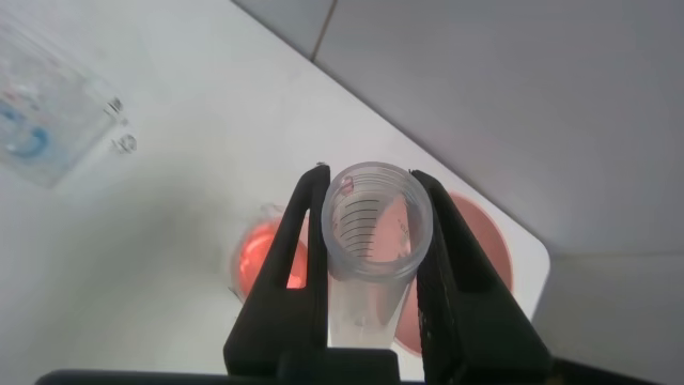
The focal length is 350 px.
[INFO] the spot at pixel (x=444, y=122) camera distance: 36.1 centimeters
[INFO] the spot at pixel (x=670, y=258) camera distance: 34.2 centimeters
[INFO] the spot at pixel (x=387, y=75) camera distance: 35.0 centimeters
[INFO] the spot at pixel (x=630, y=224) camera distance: 33.5 centimeters
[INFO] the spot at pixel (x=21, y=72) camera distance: 30.3 centimeters
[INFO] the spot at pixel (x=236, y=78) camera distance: 36.4 centimeters
